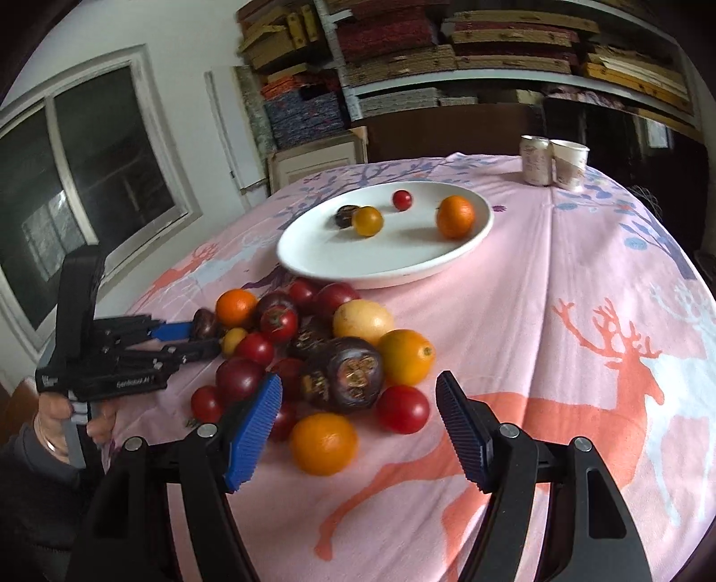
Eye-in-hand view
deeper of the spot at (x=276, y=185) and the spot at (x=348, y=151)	spot at (x=276, y=185)
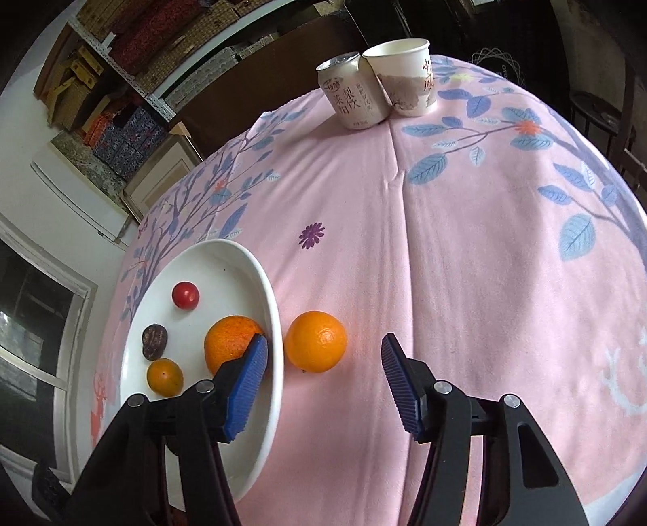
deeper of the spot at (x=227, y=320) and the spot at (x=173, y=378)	spot at (x=173, y=378)
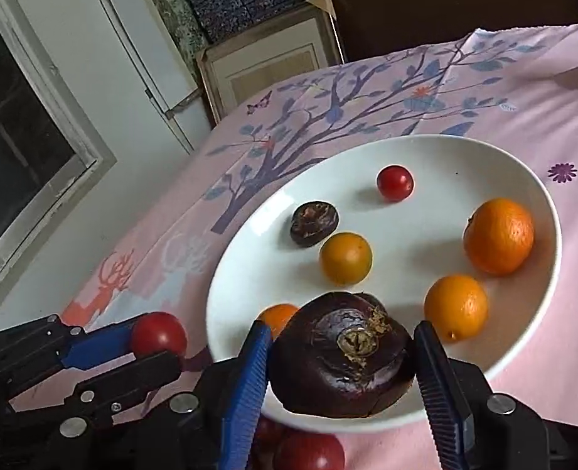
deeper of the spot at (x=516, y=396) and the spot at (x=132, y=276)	spot at (x=132, y=276)
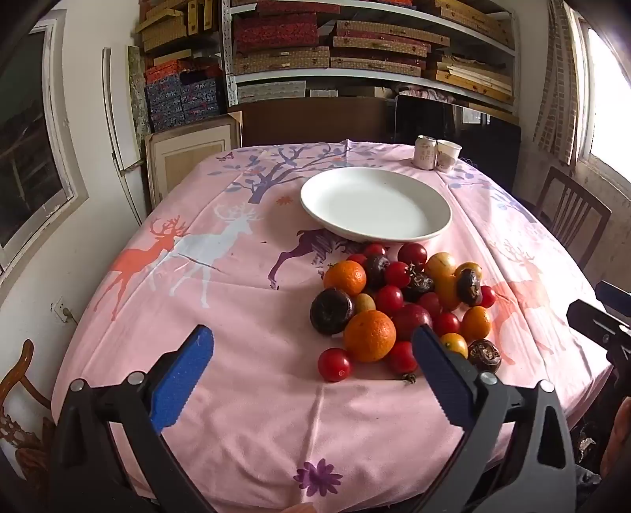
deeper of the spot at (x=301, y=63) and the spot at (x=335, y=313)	spot at (x=301, y=63)
